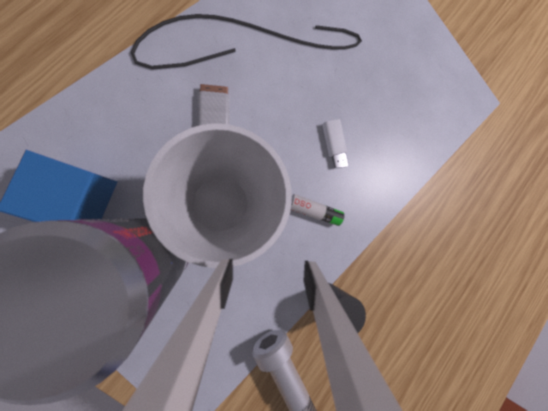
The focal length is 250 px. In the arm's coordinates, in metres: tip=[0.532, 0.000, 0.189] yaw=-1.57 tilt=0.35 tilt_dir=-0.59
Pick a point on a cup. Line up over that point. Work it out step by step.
Cup: pixel (217, 195)
Going straight down, the gripper lands at: (244, 243)
Gap right in the picture: about -0.024 m
Gap up in the picture: about 0.040 m
Picture right, in the arm's axes = (cos(yaw), sin(yaw)) = (cos(-1.57), sin(-1.57)) = (0.001, -1.000)
Picture up, in the arm's axes = (-sin(yaw), cos(yaw)) = (1.000, 0.001)
Move = gap right * picture right + gap up * picture up = -0.024 * (0.001, -1.000) + 0.040 * (1.000, 0.001) = (0.040, 0.024) m
Target = tip + move = (0.532, 0.000) + (0.040, 0.024) = (0.572, 0.024) m
Distance to move = sqrt(0.040^2 + 0.024^2) = 0.047 m
Already lined up (within 0.02 m)? 0.047 >= 0.02, so no
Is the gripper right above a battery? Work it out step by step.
Battery: pixel (317, 210)
Going straight down, the gripper lands at: (244, 243)
Gap right in the picture: about 0.061 m
Gap up in the picture: about 0.031 m
Picture right, in the arm's axes = (cos(yaw), sin(yaw)) = (cos(-1.57), sin(-1.57)) = (0.001, -1.000)
Picture up, in the arm's axes = (-sin(yaw), cos(yaw)) = (1.000, 0.001)
Move = gap right * picture right + gap up * picture up = 0.061 * (0.001, -1.000) + 0.031 * (1.000, 0.001) = (0.031, -0.061) m
Target = tip + move = (0.532, 0.000) + (0.031, -0.061) = (0.563, -0.061) m
Distance to move = sqrt(0.031^2 + (-0.061)^2) = 0.068 m
Lined up (within 0.02 m)? 0.068 >= 0.02, so no
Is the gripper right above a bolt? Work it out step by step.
Bolt: pixel (282, 369)
Going straight down, the gripper lands at: (244, 243)
Gap right in the picture: about 0.030 m
Gap up in the picture: about -0.094 m
Picture right, in the arm's axes = (cos(yaw), sin(yaw)) = (cos(-1.57), sin(-1.57)) = (0.001, -1.000)
Picture up, in the arm's axes = (-sin(yaw), cos(yaw)) = (1.000, 0.001)
Move = gap right * picture right + gap up * picture up = 0.030 * (0.001, -1.000) + (-0.094) * (1.000, 0.001) = (-0.094, -0.030) m
Target = tip + move = (0.532, 0.000) + (-0.094, -0.030) = (0.438, -0.030) m
Distance to move = sqrt((-0.094)^2 + (-0.030)^2) = 0.099 m
Lined up (within 0.02 m)? 0.099 >= 0.02, so no
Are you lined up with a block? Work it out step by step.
Block: pixel (55, 191)
Going straight down, the gripper lands at: (244, 243)
Gap right in the picture: about -0.121 m
Gap up in the picture: about 0.036 m
Picture right, in the arm's axes = (cos(yaw), sin(yaw)) = (cos(-1.57), sin(-1.57)) = (0.001, -1.000)
Picture up, in the arm's axes = (-sin(yaw), cos(yaw)) = (1.000, 0.001)
Move = gap right * picture right + gap up * picture up = -0.121 * (0.001, -1.000) + 0.036 * (1.000, 0.001) = (0.036, 0.121) m
Target = tip + move = (0.532, 0.000) + (0.036, 0.121) = (0.568, 0.121) m
Distance to move = sqrt(0.036^2 + 0.121^2) = 0.126 m
Lined up (within 0.02 m)? 0.126 >= 0.02, so no
